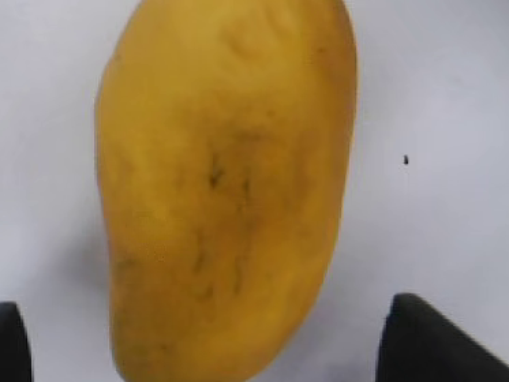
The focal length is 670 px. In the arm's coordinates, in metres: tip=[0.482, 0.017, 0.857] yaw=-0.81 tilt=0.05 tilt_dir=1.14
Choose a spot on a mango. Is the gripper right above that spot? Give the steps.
Mango: pixel (225, 146)
Where the gripper would land: (209, 273)
Error right in the image ≈ 0.004 m
Error up in the image ≈ 0.030 m
Image right, in the arm's axes = (cos(yaw), sin(yaw)) = (cos(-0.81), sin(-0.81)) = (0.689, -0.724)
Image up, in the arm's axes = (-sin(yaw), cos(yaw)) = (0.724, 0.689)
Move = error right * image right + error up * image up = 0.004 * (0.689, -0.724) + 0.030 * (0.724, 0.689) = (0.024, 0.018) m
New position = tip + move = (0.482, 0.017) + (0.024, 0.018) = (0.506, 0.035) m
Distance to move = sqrt(0.024^2 + 0.018^2) = 0.030 m
Lined up (within 0.02 m)? 0.030 >= 0.02, so no
